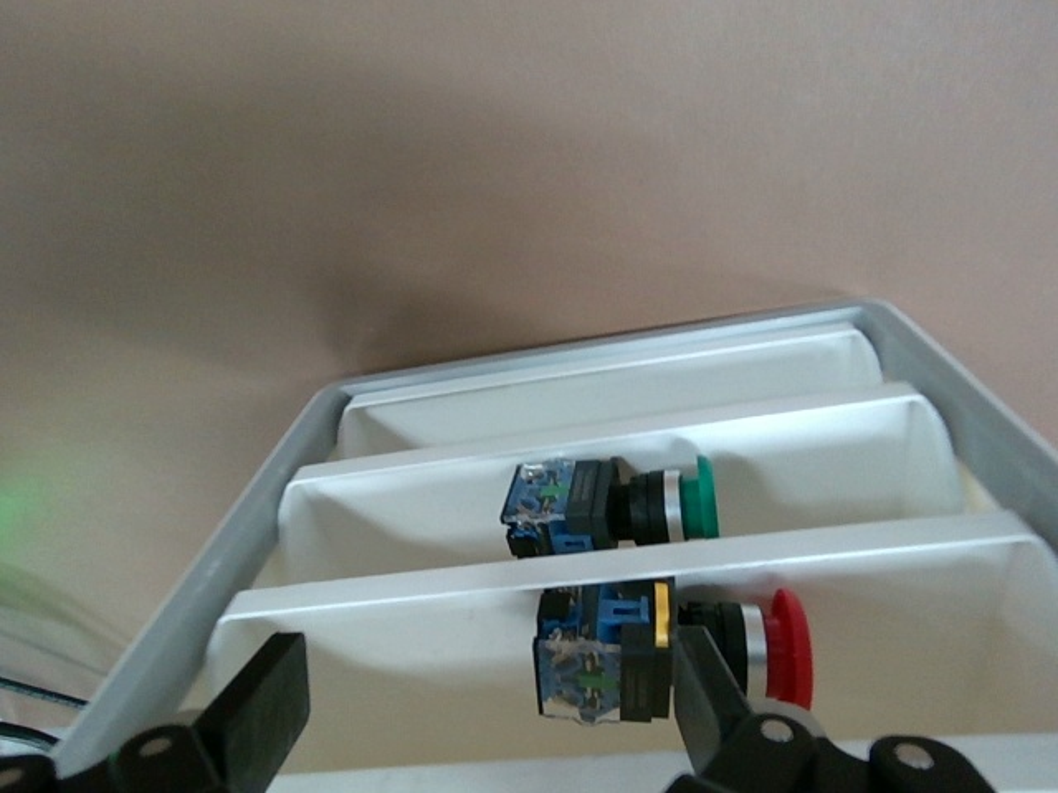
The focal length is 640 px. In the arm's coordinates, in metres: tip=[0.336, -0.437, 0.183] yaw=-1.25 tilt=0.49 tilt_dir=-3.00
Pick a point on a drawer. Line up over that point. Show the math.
Drawer: pixel (430, 674)
Spot straight below the gripper: (546, 323)
Error right in the picture ≈ -0.028 m
Error up in the picture ≈ -0.054 m
Picture right, in the arm's axes = (cos(yaw), sin(yaw)) = (cos(-1.25), sin(-1.25)) = (0.315, -0.949)
Picture up, in the arm's axes = (-sin(yaw), cos(yaw)) = (0.949, 0.315)
Move = error right × picture right + error up × picture up = -0.028 × (0.315, -0.949) + (-0.054) × (0.949, 0.315) = (-0.060, 0.010) m
New position = tip + move = (0.336, -0.437) + (-0.060, 0.010) = (0.276, -0.427) m
Distance to move = √((-0.060)² + 0.010²) = 0.061 m
Lined up already (within 0.02 m)? 0.061 ≥ 0.02, so no
